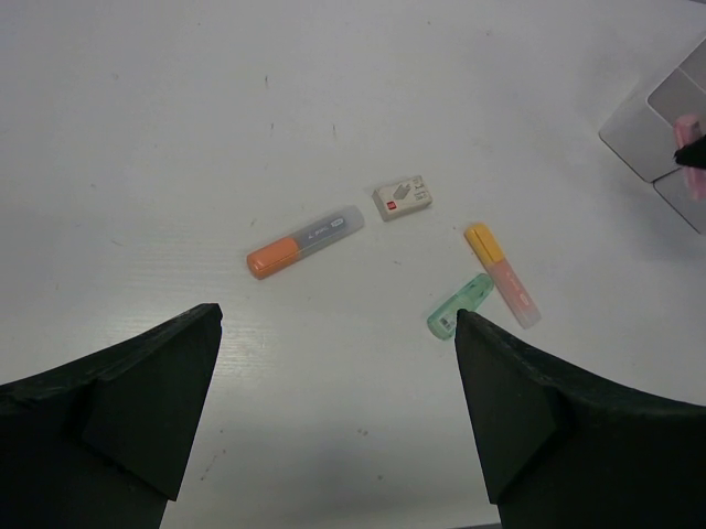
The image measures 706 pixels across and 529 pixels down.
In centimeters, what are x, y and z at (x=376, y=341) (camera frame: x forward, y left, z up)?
(40.0, -2.2, -6.7)

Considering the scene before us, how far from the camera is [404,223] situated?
0.441m

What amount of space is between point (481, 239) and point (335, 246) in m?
0.149

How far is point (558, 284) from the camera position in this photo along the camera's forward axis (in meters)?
0.467

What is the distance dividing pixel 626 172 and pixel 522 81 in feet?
0.570

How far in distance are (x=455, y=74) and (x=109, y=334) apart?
0.458m

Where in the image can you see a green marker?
(459, 303)

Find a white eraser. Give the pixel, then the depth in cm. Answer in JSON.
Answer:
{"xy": [403, 198], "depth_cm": 43.1}

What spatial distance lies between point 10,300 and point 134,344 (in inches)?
12.54

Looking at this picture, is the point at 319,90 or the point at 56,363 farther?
the point at 319,90

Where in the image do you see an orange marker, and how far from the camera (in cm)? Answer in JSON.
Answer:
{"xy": [306, 241], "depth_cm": 39.6}

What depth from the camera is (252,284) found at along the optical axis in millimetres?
386

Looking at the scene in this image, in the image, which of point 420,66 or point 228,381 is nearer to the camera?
point 228,381

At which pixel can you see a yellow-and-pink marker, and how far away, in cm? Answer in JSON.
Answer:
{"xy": [503, 273], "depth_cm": 43.9}

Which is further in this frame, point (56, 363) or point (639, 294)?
point (639, 294)

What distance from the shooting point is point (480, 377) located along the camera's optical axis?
4.67 inches

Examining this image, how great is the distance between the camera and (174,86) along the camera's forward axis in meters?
0.421

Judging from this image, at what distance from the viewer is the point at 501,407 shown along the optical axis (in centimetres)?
10.2

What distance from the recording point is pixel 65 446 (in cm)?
7.0

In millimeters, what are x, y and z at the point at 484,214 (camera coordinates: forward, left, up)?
(468, -142, 59)

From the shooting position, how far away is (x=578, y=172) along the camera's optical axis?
1.701ft
